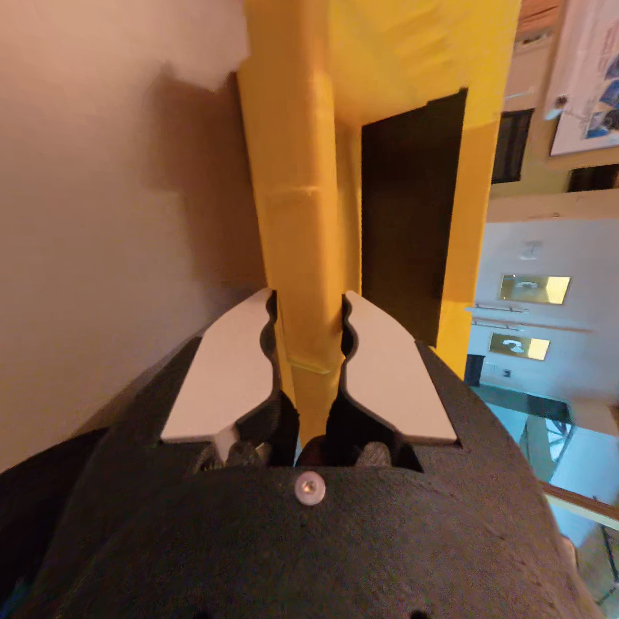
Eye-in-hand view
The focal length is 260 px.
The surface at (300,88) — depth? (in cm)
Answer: 8.3
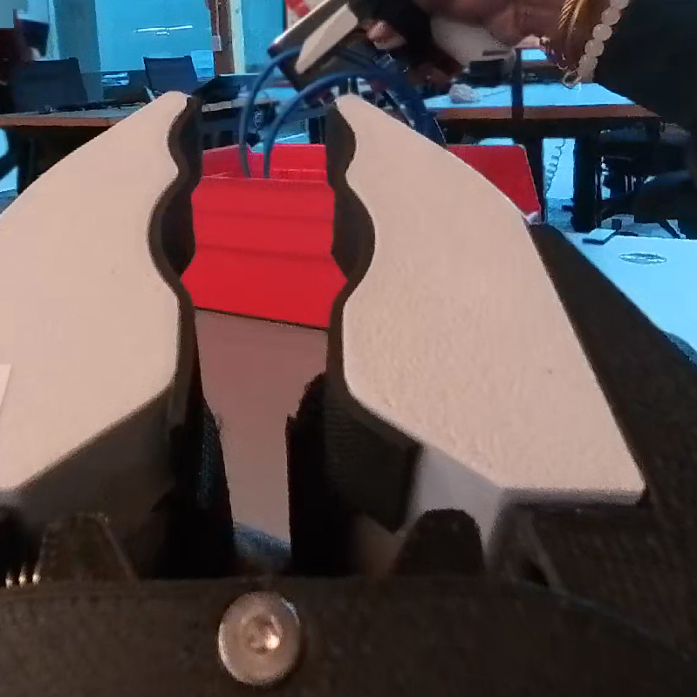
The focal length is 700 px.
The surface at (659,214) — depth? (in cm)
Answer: 210.8
